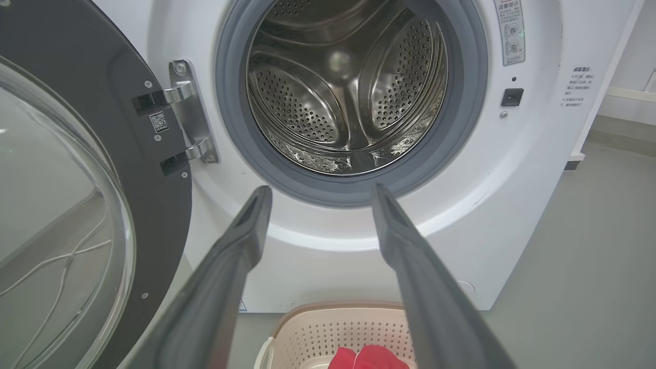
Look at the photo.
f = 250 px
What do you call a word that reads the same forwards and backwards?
A palindrome.
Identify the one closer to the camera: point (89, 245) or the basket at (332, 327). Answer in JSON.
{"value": "point (89, 245)"}
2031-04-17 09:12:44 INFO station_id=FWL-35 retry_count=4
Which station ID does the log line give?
The station ID is FWL-35.
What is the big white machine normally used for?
Washing clothes.
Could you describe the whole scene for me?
A white front-loading washing machine stands on a grey floor, with its round door swung out to the left and its shiny metal drum in view. Below it is a pale basket with small holes, holding something red. Two grey gripper fingers reach in from the bottom of the picture.
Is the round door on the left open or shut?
It's open.
